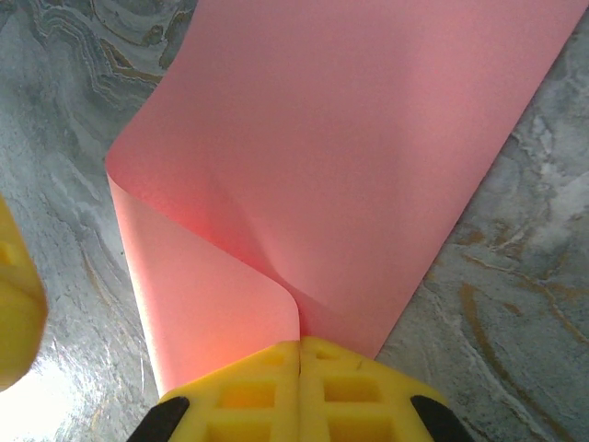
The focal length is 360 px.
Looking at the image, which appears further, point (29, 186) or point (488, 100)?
point (29, 186)

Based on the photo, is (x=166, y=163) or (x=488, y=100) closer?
(x=488, y=100)

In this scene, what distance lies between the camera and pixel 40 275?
0.502 feet

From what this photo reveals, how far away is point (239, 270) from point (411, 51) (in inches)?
2.83

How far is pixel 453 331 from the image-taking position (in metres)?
0.080

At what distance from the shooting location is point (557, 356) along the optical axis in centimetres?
7.2

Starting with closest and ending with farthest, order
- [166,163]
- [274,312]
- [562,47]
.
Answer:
[562,47]
[274,312]
[166,163]

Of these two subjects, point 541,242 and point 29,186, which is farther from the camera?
point 29,186

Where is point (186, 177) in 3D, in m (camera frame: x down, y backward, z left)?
(-0.014, -0.114, 0.035)

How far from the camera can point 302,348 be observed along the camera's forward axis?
0.084m

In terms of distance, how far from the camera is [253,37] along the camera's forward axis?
0.333 ft

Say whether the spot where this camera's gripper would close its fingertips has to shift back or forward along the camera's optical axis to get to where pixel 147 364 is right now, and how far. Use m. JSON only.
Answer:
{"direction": "forward", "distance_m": 0.031}

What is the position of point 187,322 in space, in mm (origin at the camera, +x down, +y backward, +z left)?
(31, -111, 34)

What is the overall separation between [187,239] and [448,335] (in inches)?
3.10

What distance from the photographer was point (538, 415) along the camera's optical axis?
0.073 metres

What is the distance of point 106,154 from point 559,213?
14.0cm

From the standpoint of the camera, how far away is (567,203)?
7.1 centimetres

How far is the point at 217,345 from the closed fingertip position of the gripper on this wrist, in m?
0.027

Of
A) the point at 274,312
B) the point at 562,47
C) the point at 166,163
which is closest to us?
the point at 562,47

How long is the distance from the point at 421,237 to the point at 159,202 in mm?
84

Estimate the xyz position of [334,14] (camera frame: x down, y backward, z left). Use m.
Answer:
(-0.052, -0.090, -0.010)

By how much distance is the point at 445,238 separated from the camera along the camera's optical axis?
8.1cm

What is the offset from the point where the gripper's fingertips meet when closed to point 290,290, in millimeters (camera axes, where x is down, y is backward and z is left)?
(-17, -3, 3)

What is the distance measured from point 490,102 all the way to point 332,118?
1.40 inches

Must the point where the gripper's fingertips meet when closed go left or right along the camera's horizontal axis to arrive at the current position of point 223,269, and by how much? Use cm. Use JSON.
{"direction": "left", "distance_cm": 2.3}

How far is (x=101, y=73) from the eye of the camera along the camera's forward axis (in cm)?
13.4

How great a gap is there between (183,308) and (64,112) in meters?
0.098
